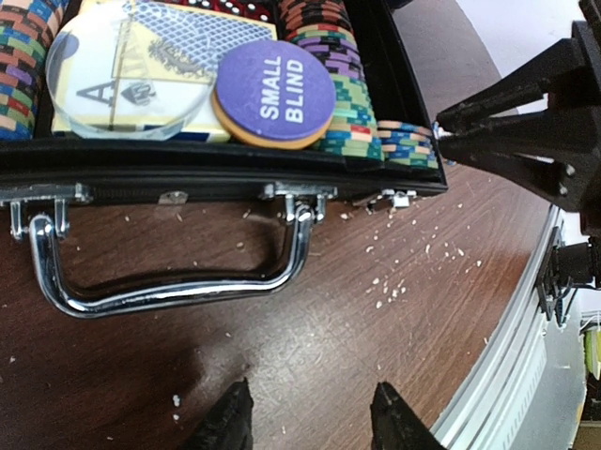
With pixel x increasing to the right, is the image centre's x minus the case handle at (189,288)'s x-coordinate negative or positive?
Positive.
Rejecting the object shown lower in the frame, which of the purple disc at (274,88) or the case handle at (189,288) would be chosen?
The purple disc.
